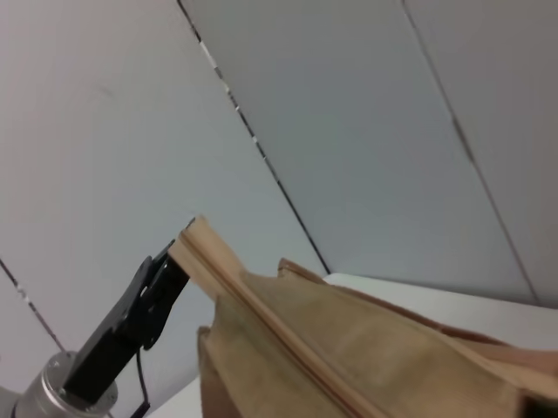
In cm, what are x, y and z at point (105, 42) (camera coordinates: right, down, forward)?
(-24.8, -23.3, 73.4)

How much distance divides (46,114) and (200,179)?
22.5cm

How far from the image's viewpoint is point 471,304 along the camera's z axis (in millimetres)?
581

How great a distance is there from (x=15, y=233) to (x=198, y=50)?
362 millimetres

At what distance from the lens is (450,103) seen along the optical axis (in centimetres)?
47.4

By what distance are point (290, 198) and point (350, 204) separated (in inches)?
6.35

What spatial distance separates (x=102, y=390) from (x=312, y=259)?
497 millimetres

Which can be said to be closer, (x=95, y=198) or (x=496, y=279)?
(x=496, y=279)

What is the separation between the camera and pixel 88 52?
2.384ft

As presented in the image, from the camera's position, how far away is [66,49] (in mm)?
715

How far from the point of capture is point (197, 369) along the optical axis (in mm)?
808

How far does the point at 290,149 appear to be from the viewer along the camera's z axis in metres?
0.76

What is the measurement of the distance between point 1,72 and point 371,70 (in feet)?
1.57

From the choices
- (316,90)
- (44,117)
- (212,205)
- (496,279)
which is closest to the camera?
(496,279)

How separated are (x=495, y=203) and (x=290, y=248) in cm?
41.6

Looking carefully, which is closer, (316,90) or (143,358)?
(316,90)

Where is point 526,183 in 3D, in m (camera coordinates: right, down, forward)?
(0.207, -0.024, 0.457)

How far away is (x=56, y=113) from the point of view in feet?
2.34

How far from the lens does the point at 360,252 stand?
0.76 meters

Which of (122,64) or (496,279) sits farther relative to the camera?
(122,64)

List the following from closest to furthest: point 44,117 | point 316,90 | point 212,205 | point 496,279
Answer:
point 496,279 → point 316,90 → point 44,117 → point 212,205

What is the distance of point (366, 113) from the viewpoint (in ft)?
1.89

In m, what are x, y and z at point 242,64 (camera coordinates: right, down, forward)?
(-0.059, -0.204, 0.734)
